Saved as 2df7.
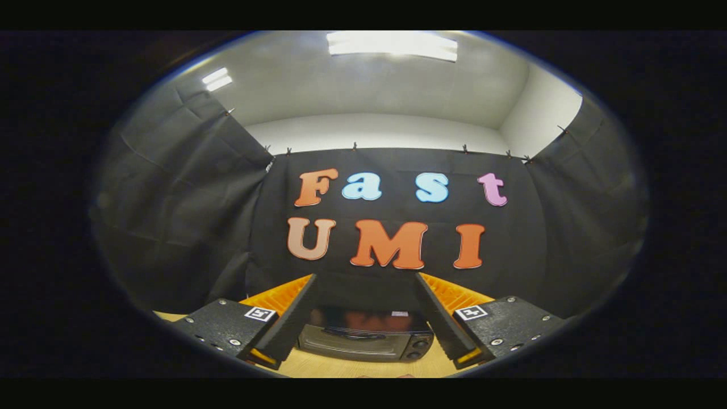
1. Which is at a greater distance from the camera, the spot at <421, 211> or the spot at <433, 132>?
the spot at <433, 132>
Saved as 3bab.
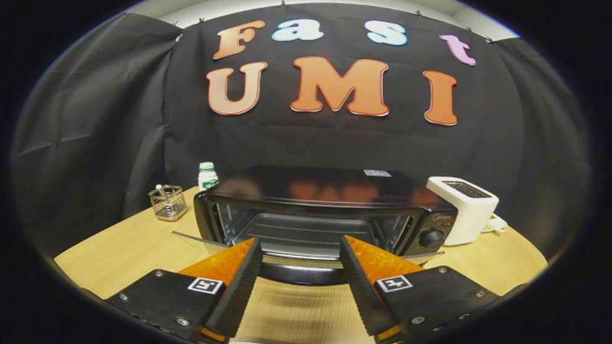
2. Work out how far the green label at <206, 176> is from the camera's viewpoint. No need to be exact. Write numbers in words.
forty-two centimetres
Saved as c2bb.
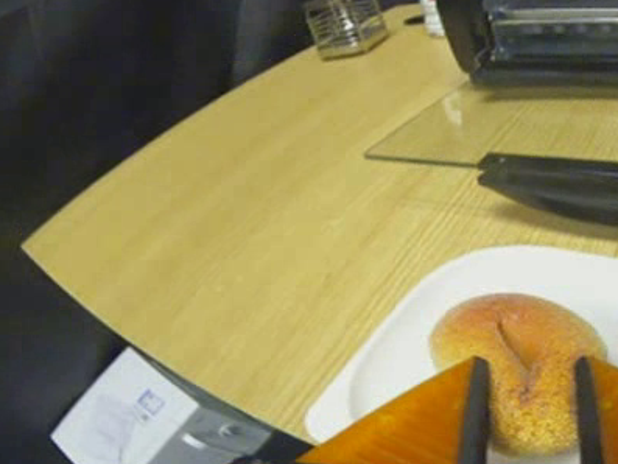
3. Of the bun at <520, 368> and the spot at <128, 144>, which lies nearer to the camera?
the bun at <520, 368>
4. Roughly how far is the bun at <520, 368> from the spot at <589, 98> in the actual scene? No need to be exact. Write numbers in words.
twenty-nine centimetres
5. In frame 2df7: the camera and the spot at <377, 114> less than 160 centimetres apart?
nope
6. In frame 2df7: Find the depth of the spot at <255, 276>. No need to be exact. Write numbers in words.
ninety centimetres
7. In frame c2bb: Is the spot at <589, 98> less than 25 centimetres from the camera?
nope
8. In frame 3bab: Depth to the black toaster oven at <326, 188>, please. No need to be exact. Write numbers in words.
twenty-eight centimetres
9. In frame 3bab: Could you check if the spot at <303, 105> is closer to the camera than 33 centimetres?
nope
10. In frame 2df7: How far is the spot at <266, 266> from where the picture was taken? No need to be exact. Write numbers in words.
ninety-two centimetres
